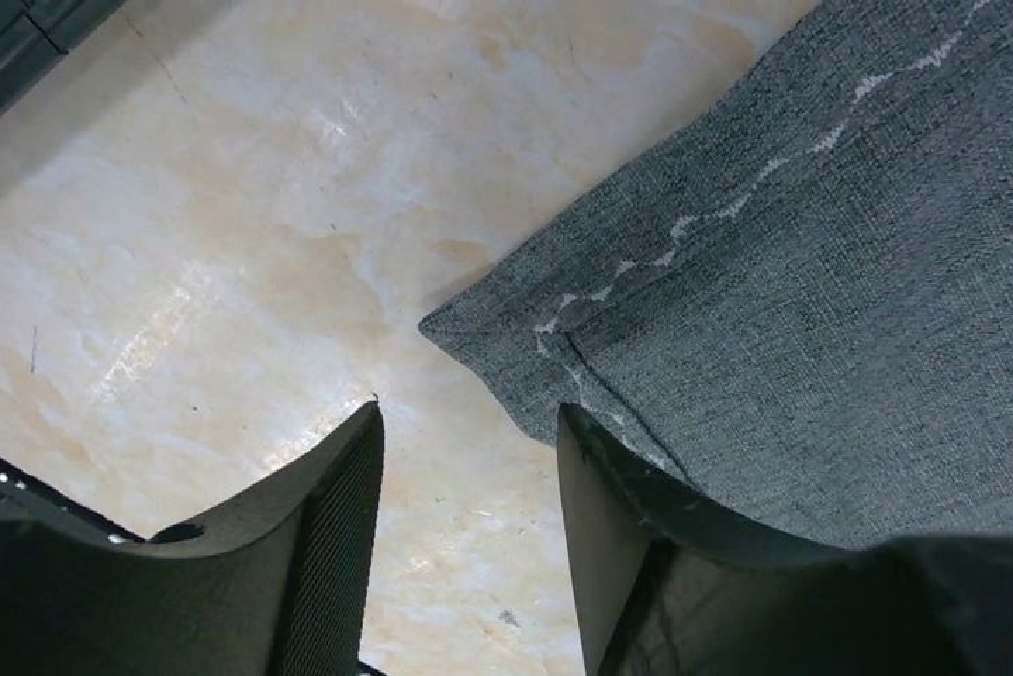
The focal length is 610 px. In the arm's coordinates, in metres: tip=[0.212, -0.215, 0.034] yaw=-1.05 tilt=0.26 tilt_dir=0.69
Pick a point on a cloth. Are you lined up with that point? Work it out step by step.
Cloth: pixel (781, 302)
Spot straight below the gripper: (474, 360)
Gap right in the picture ≈ 0.076 m
Gap up in the picture ≈ 0.022 m
Picture right, in the arm's axes = (cos(yaw), sin(yaw)) = (cos(-1.05), sin(-1.05)) = (0.498, -0.867)
Picture up, in the arm's axes = (-sin(yaw), cos(yaw)) = (0.867, 0.498)
Move = gap right * picture right + gap up * picture up = 0.076 * (0.498, -0.867) + 0.022 * (0.867, 0.498) = (0.057, -0.055) m
New position = tip + move = (0.212, -0.215) + (0.057, -0.055) = (0.269, -0.270) m
Length of the move = sqrt(0.057^2 + (-0.055)^2) = 0.079 m
Lined up (within 0.02 m)? 0.079 >= 0.02, so no
